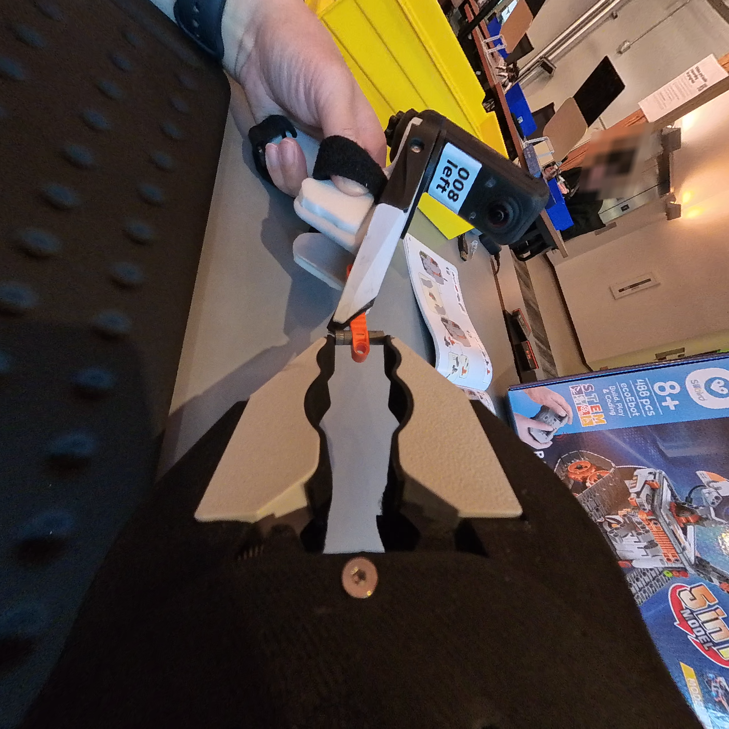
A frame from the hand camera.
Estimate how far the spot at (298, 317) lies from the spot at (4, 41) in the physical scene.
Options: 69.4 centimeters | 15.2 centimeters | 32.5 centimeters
15.2 centimeters
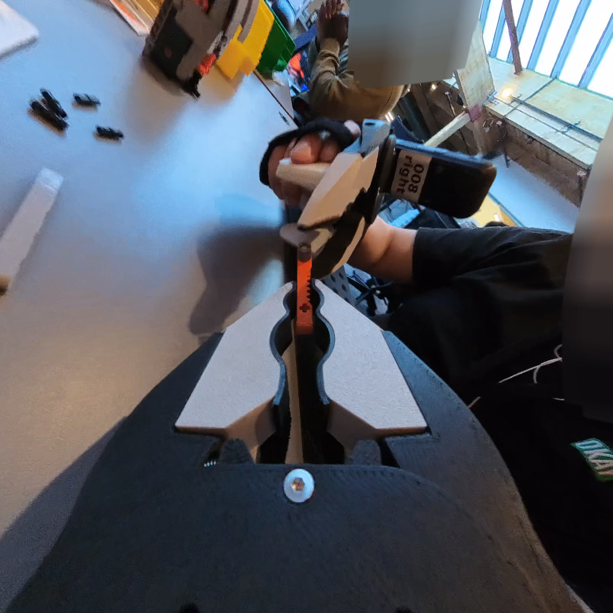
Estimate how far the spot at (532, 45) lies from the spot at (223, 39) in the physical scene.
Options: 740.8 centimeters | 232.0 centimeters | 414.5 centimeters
740.8 centimeters
